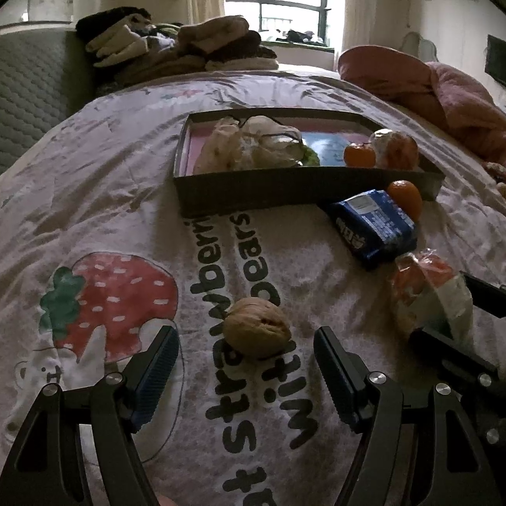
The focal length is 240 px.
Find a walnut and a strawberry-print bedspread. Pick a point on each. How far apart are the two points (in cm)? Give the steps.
Walnut: at (257, 327), depth ~ 11.1 cm
Strawberry-print bedspread: at (69, 218), depth ~ 20.1 cm
Offset across the image ~ 21.0 cm
Depth offset = 20.1 - 11.1 = 9.0 cm
Straight-line distance = sqrt(offset across the image**2 + depth offset**2) = sqrt(21.0**2 + 9.0**2) = 22.8 cm
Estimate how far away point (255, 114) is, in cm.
33.0
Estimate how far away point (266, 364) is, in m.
0.122
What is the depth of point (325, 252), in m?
0.163
